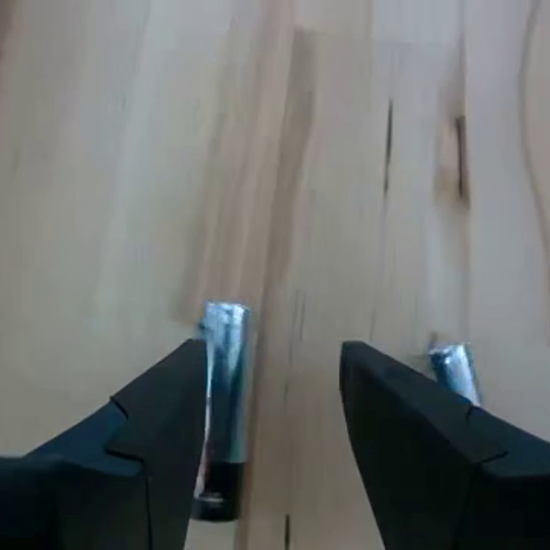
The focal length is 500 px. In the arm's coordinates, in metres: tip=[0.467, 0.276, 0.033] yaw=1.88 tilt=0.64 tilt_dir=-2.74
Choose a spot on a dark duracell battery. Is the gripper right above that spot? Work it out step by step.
Dark duracell battery: pixel (223, 327)
Going straight down, the gripper lands at: (278, 373)
Error right in the image ≈ -0.013 m
Error up in the image ≈ 0.011 m
Image right, in the arm's axes = (cos(yaw), sin(yaw)) = (cos(1.88), sin(1.88)) = (-0.304, 0.953)
Image up, in the arm's axes = (-sin(yaw), cos(yaw)) = (-0.953, -0.304)
Move = error right × image right + error up × image up = -0.013 × (-0.304, 0.953) + 0.011 × (-0.953, -0.304) = (-0.007, -0.016) m
Goal = tip + move = (0.467, 0.276) + (-0.007, -0.016) = (0.460, 0.260) m
Distance to move = √((-0.007)² + (-0.016)²) = 0.017 m
Lined up (within 0.02 m)? 0.017 < 0.02, so yes
